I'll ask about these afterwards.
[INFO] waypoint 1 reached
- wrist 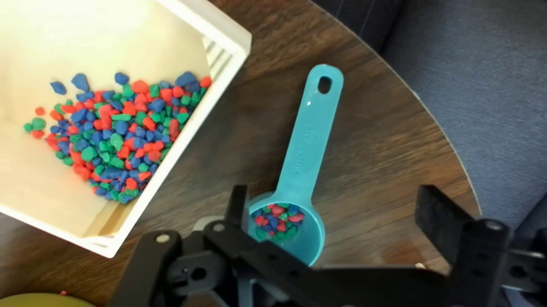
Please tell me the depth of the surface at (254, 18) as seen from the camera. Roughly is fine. 174 millimetres
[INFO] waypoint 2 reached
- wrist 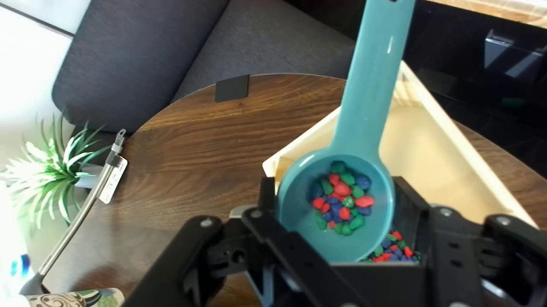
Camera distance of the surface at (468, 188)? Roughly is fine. 232 millimetres
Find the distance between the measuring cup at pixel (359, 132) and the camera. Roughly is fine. 151 millimetres
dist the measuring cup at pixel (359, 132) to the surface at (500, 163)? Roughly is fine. 145 millimetres
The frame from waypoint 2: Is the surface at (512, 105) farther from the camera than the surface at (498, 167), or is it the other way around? The surface at (512, 105)
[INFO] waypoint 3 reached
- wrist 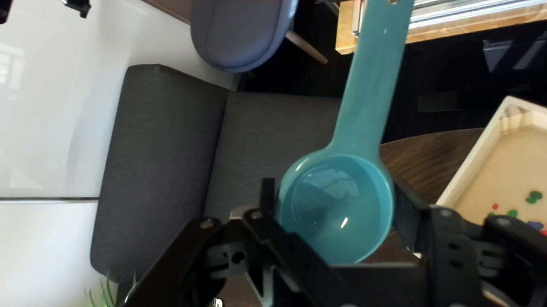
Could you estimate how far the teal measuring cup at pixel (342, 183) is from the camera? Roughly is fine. 162 millimetres
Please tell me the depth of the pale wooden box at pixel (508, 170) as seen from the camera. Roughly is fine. 260 millimetres
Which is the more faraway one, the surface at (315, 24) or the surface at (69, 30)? The surface at (315, 24)
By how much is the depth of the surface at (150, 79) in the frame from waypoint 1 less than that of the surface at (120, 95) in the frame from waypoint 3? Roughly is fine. 1418 millimetres
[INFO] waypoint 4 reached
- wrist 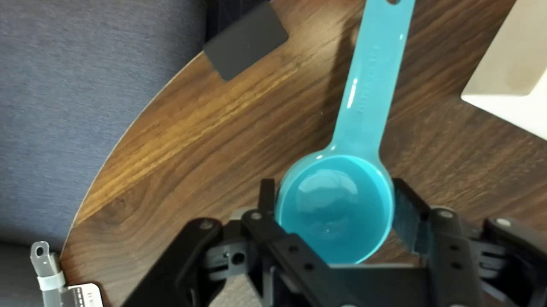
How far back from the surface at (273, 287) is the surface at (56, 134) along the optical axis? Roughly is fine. 663 millimetres
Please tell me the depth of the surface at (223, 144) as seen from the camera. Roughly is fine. 220 millimetres
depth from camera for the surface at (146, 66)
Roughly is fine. 713 millimetres
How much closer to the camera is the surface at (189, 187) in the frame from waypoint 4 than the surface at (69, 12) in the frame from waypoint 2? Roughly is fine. 1250 millimetres
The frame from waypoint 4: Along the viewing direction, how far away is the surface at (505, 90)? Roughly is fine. 156 millimetres
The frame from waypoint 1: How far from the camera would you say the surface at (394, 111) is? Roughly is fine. 203 millimetres
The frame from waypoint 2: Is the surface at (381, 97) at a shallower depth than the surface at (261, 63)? Yes
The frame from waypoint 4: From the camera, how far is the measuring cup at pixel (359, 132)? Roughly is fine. 160 millimetres
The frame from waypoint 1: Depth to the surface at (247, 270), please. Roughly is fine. 91 millimetres
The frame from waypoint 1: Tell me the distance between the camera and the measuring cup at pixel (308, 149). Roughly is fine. 196 millimetres
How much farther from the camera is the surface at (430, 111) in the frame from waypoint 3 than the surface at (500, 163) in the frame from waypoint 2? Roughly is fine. 1104 millimetres
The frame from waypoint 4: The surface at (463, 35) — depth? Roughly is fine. 190 millimetres
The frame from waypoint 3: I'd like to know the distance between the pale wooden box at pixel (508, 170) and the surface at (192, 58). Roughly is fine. 1855 millimetres
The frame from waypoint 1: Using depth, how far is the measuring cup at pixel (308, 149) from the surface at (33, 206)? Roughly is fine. 152 millimetres
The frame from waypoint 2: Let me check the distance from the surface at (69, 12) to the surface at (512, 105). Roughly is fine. 1897 millimetres
